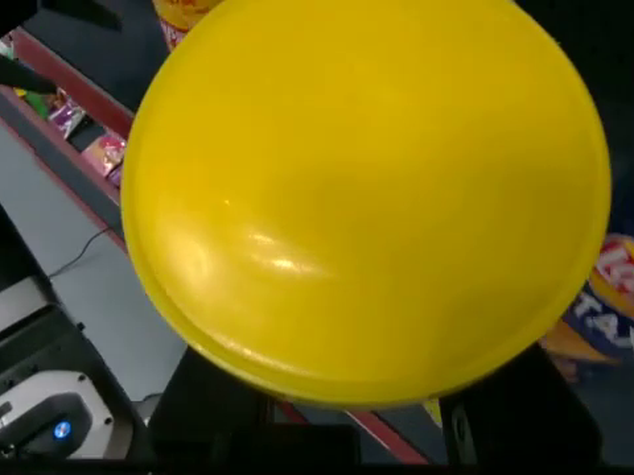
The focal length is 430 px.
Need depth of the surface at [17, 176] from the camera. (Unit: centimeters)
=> 156.3 centimeters
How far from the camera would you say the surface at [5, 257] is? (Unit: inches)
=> 21.0 inches
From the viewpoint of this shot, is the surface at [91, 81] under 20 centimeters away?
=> Nope
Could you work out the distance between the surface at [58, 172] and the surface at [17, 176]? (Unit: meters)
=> 0.172 meters
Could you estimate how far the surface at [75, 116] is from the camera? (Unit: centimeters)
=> 108.3 centimeters
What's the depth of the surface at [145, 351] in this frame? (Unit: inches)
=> 50.3 inches
